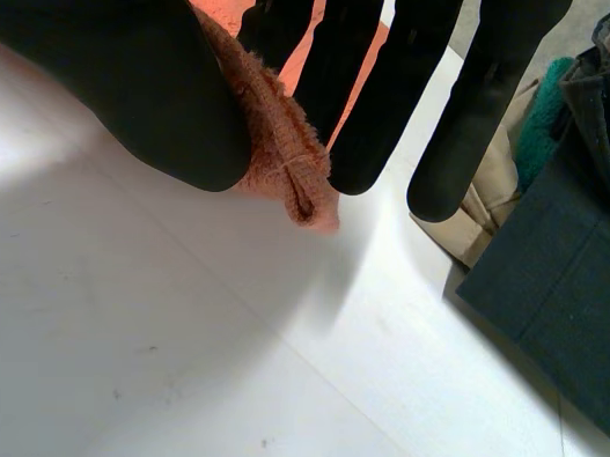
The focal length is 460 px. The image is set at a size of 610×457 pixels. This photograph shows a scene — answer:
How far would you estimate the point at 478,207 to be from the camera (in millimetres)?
235

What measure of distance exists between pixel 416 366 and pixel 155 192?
0.116 meters

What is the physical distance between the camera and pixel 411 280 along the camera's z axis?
209mm

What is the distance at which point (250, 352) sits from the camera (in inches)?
5.44

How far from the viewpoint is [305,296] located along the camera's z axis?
16.4cm

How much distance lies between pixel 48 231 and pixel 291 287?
0.079m

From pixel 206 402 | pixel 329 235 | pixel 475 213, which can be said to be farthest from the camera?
pixel 475 213

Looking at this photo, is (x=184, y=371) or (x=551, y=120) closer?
(x=184, y=371)

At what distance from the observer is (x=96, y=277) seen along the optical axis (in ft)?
0.400

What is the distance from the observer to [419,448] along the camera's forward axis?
6.17 inches

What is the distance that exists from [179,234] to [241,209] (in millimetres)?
30

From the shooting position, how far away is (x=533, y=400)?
21.2 cm

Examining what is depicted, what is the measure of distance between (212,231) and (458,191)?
81mm

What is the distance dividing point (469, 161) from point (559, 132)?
0.534ft

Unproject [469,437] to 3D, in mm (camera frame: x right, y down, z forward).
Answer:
(61, 78, 174)

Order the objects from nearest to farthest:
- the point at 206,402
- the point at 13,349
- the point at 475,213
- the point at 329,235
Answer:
the point at 13,349
the point at 206,402
the point at 329,235
the point at 475,213

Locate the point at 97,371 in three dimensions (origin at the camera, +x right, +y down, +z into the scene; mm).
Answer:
(-50, 34, 109)

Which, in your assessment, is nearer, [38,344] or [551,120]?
[38,344]

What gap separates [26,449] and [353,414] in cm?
9.2

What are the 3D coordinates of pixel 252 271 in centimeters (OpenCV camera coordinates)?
(-1.8, 1.5, 15.7)

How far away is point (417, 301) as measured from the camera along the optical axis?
0.202 m

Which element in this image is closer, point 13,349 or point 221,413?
point 13,349

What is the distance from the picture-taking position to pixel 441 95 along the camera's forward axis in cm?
40.1
